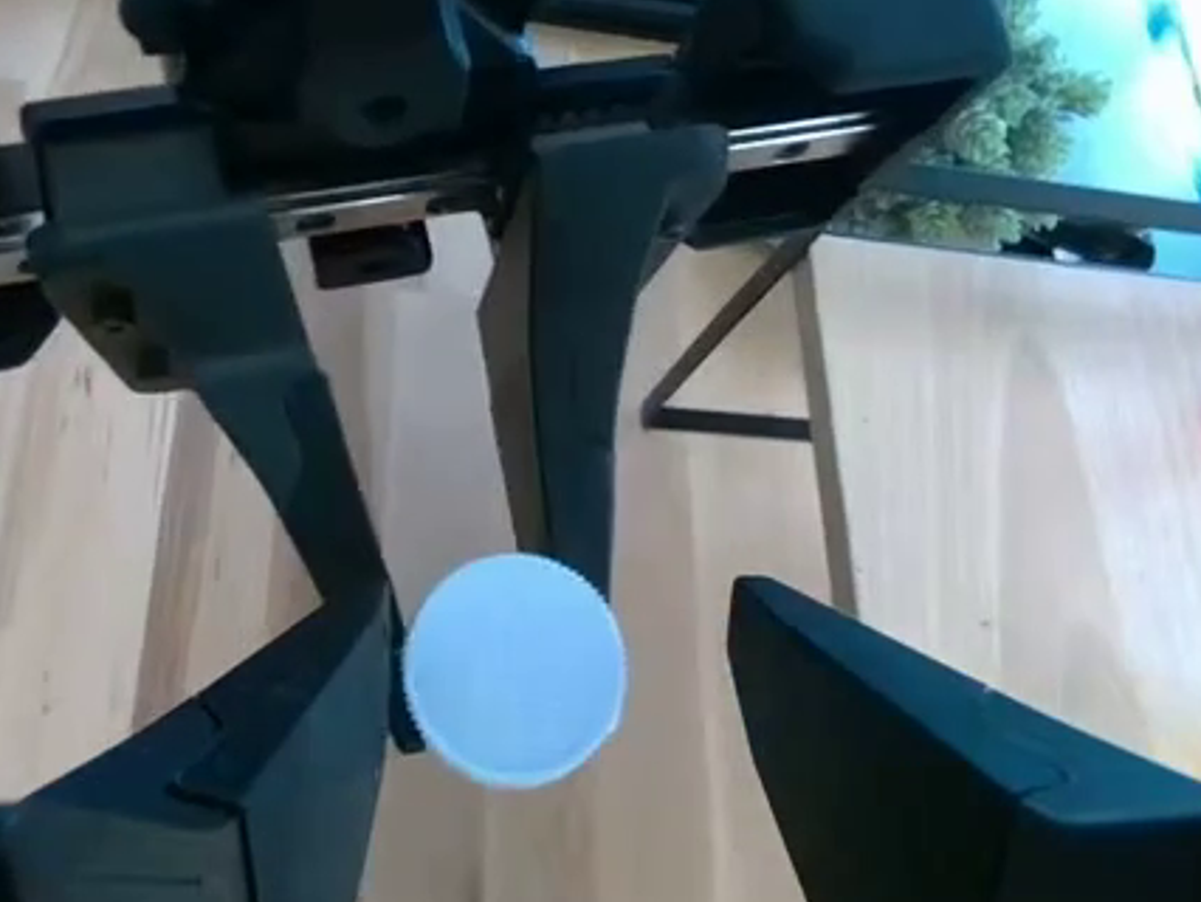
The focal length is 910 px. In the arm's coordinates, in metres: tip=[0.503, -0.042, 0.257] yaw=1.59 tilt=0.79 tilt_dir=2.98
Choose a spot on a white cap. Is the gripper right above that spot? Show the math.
White cap: at (511, 655)
Spot straight below the gripper: (575, 612)
Offset right in the picture ≈ -0.009 m
Offset up in the picture ≈ -0.007 m
Picture right, in the arm's axes = (cos(yaw), sin(yaw)) = (cos(1.59), sin(1.59)) = (-0.019, 1.000)
Picture up, in the arm's axes = (-sin(yaw), cos(yaw)) = (-1.000, -0.019)
Move = offset right × picture right + offset up × picture up = -0.009 × (-0.019, 1.000) + (-0.007) × (-1.000, -0.019) = (0.007, -0.009) m
Target = tip + move = (0.503, -0.042) + (0.007, -0.009) = (0.510, -0.051) m
Length of the move = √(0.007² + (-0.009)²) = 0.011 m
Lined up (within 0.02 m)? 0.011 < 0.02, so yes
